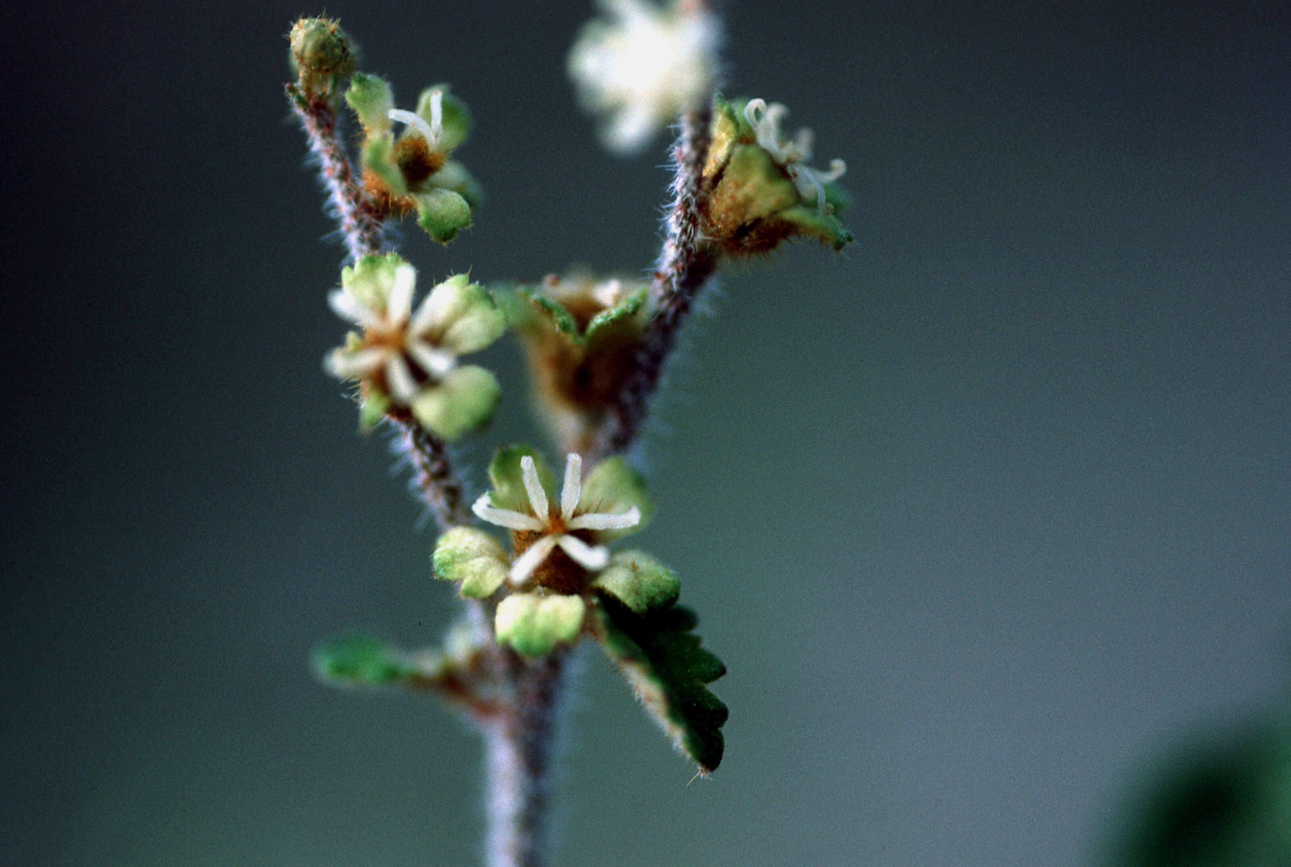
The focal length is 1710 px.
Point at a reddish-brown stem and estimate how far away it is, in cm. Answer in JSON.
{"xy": [668, 289], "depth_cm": 5.4}
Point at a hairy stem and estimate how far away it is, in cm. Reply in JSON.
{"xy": [372, 243], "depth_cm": 5.3}
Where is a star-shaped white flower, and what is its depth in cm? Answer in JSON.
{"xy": [555, 522], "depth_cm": 5.1}
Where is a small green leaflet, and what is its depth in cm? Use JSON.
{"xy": [669, 674], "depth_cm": 5.1}
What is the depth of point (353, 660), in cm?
5.9
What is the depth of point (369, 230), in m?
0.053
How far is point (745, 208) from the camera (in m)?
0.052
